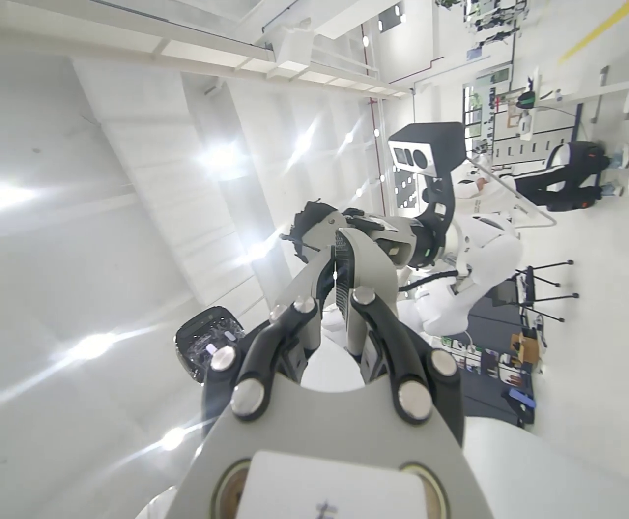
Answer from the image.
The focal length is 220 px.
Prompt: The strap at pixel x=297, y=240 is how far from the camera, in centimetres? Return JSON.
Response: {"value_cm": 21.3}

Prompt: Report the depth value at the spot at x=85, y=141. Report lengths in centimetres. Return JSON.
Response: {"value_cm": 225.1}

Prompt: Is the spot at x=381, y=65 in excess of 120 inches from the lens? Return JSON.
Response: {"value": true}

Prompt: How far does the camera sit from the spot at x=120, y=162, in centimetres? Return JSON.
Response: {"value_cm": 233.9}

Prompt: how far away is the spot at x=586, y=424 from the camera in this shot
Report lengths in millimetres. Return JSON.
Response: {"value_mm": 1531}

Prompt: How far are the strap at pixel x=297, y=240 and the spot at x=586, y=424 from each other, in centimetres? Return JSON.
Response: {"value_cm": 259.8}

